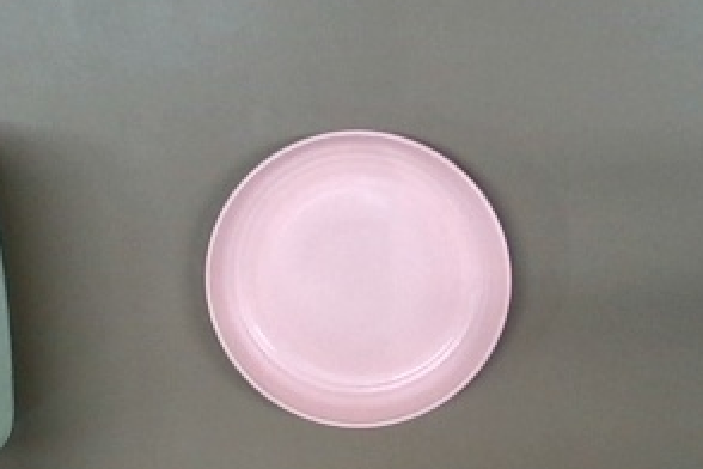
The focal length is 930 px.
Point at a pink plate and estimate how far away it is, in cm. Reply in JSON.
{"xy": [359, 266], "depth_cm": 62.5}
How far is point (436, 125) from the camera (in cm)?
60.5
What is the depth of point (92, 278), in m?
0.638
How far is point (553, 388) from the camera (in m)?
0.637
